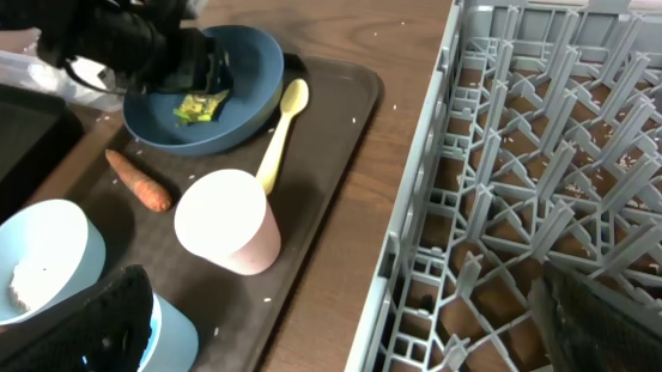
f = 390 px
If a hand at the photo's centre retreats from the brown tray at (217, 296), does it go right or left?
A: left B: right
B
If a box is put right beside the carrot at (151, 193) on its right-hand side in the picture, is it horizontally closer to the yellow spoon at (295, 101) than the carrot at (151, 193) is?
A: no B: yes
B
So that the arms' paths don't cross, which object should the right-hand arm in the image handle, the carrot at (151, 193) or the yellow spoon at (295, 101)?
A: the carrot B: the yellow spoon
B
